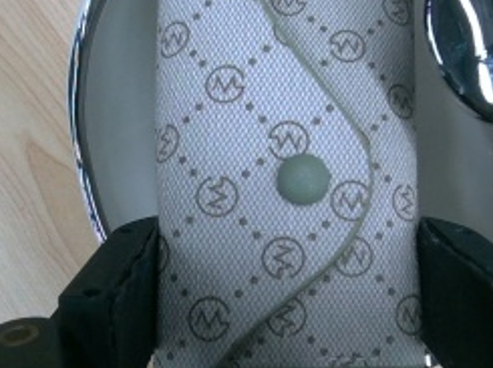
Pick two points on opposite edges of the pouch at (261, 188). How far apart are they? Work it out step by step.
Actual size ≈ 4.8 cm
Endpoints: (159, 191), (415, 185)
Apparent size = √((415 - 159)² + (191 - 185)²) = 256 px
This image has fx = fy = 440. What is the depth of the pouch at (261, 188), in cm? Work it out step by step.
Distance from the camera = focal length × actual size / apparent size = 440 × 4.8 / 256 = 8.2 cm
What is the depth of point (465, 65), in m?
0.081
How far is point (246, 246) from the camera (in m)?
0.077
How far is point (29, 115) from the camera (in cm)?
18.4
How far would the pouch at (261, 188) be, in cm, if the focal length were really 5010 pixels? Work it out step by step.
Distance from the camera = focal length × actual size / apparent size = 5010 × 4.8 / 256 = 93.9 cm
